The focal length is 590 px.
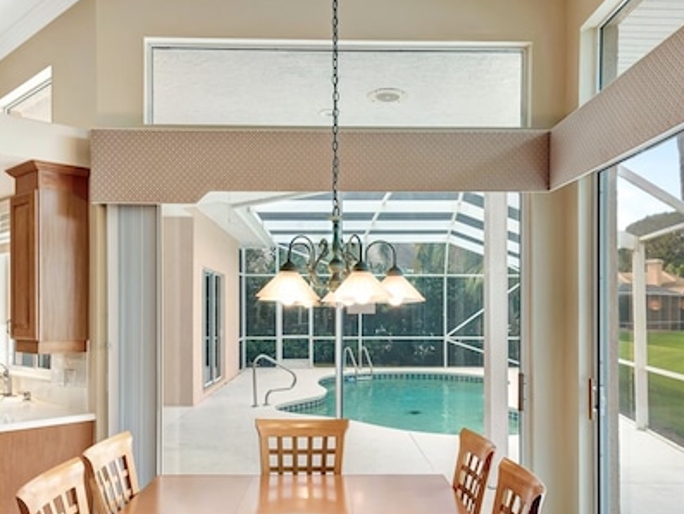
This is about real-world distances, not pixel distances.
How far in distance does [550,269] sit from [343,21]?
6.40ft

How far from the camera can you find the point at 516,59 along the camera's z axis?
3.70 m

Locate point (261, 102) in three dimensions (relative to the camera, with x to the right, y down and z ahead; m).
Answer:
(-0.50, -0.93, 3.62)

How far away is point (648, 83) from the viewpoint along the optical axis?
2526mm

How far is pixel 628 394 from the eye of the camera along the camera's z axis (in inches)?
122

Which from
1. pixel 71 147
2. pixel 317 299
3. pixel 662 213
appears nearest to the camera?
pixel 317 299

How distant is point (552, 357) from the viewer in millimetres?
3528

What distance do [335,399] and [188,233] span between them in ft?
4.69

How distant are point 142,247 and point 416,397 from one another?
7.27 ft

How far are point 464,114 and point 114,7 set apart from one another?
221 centimetres

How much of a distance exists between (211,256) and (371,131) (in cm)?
138

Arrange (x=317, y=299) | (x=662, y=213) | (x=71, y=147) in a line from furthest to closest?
(x=71, y=147) → (x=662, y=213) → (x=317, y=299)

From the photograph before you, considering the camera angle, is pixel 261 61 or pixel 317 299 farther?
pixel 261 61

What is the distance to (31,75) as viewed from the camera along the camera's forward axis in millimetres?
4022

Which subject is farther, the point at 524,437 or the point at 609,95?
the point at 524,437

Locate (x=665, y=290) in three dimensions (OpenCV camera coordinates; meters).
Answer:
(1.53, 0.16, 2.80)

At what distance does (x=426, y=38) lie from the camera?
3644 mm

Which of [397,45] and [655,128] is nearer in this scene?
[655,128]

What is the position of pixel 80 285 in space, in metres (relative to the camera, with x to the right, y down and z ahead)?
(-1.57, 0.17, 3.48)

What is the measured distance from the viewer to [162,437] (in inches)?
137

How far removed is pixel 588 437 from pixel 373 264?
5.88 feet

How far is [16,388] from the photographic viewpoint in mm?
4209

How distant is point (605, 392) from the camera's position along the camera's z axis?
10.7 ft
